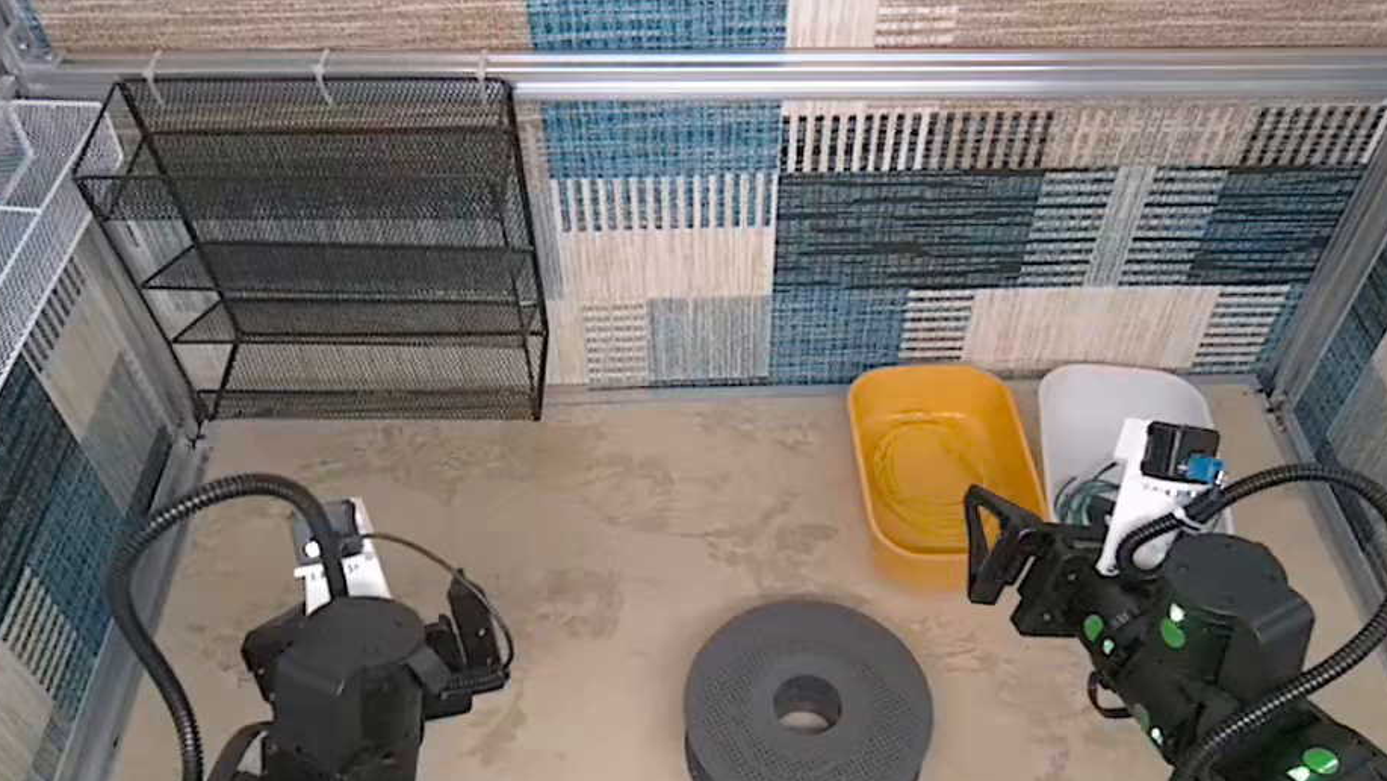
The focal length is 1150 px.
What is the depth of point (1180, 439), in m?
0.626
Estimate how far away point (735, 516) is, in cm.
114.3
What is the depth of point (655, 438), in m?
1.210
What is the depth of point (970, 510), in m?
0.731
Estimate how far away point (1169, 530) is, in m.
0.636
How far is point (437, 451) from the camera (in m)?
1.194
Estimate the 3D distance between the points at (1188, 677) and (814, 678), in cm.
39.9
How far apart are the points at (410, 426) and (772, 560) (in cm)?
41.4
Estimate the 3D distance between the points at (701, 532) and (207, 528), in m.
0.488
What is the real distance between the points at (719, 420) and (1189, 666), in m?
0.698
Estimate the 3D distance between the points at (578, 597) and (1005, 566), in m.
0.497
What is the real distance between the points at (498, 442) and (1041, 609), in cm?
67.5
